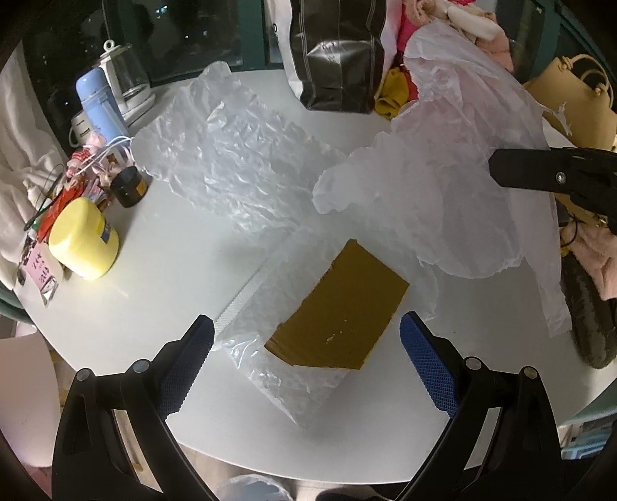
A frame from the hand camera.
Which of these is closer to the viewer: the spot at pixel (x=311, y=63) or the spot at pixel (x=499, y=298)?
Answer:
The spot at pixel (x=499, y=298).
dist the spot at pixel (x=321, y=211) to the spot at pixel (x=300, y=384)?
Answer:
Approx. 15.5 cm.
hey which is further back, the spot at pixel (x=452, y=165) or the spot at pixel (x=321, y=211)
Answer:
The spot at pixel (x=321, y=211).
